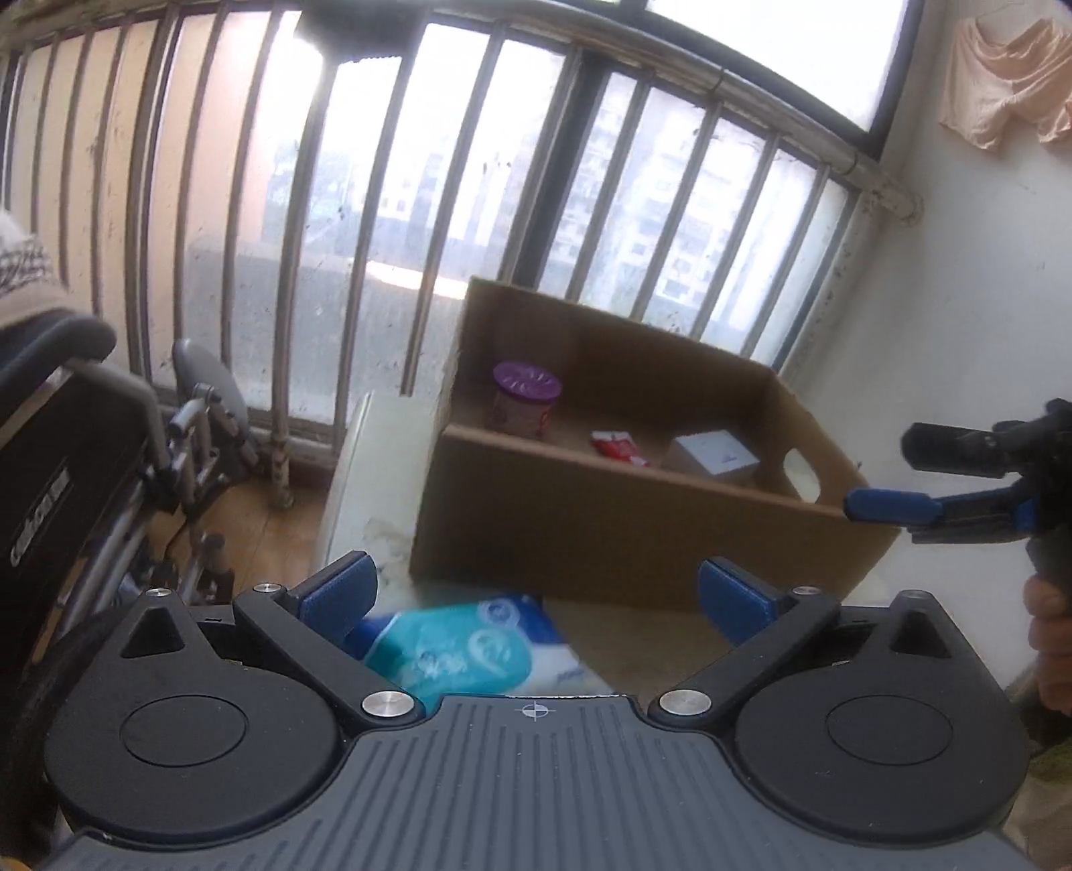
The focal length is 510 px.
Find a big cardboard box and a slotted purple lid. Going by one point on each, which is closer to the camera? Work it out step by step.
Big cardboard box: pixel (553, 518), depth ≈ 26.3 cm
Slotted purple lid: pixel (526, 382), depth ≈ 43.7 cm
Comparison: 26.3 < 43.7
Closer: big cardboard box
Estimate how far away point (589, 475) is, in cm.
25.0
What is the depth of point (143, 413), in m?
0.329
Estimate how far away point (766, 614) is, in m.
0.096
